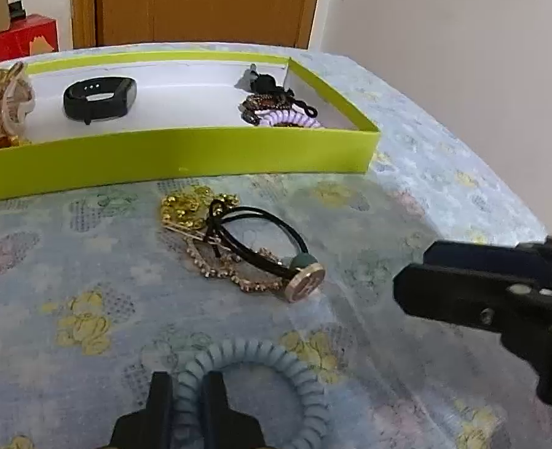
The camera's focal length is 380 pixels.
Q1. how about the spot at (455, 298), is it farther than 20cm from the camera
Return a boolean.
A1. False

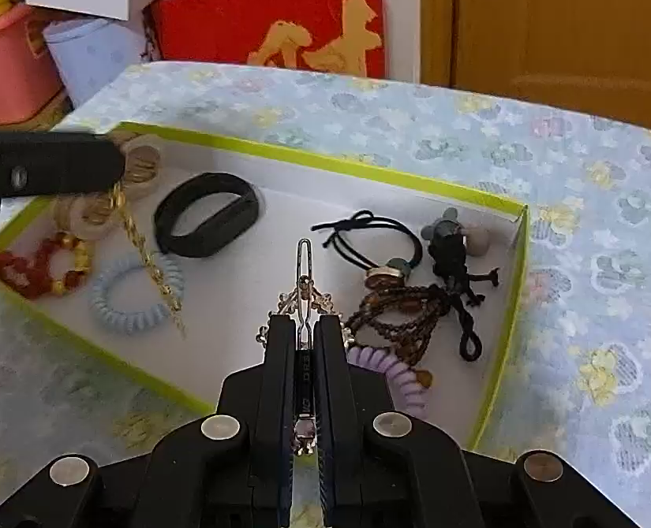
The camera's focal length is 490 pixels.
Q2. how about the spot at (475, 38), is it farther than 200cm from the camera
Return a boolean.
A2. False

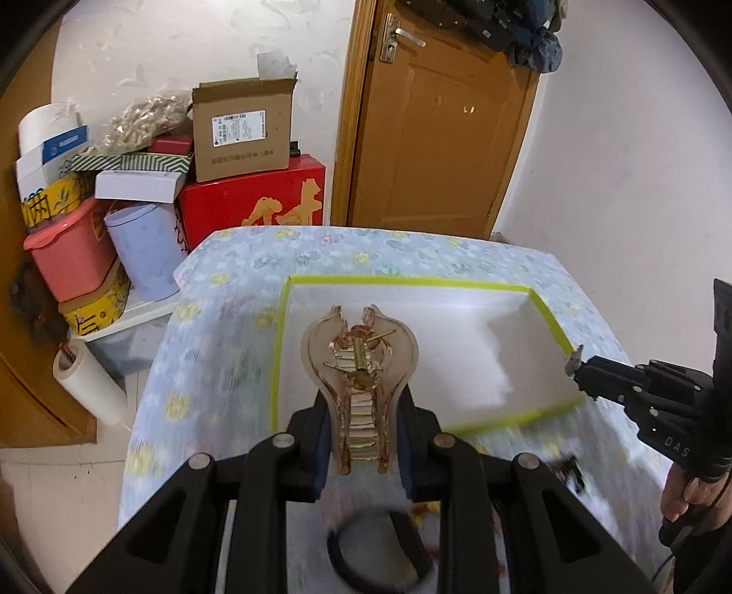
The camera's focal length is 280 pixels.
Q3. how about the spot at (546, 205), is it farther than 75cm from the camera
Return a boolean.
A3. True

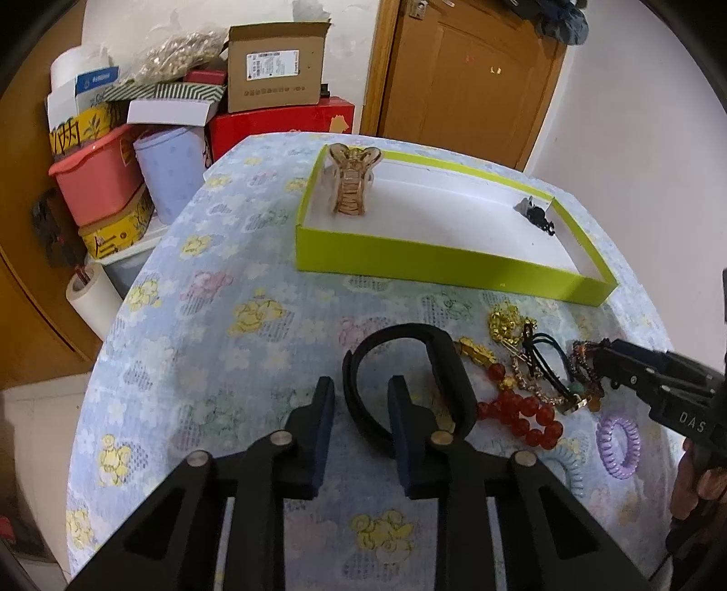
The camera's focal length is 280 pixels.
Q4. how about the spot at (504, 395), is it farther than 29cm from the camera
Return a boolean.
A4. False

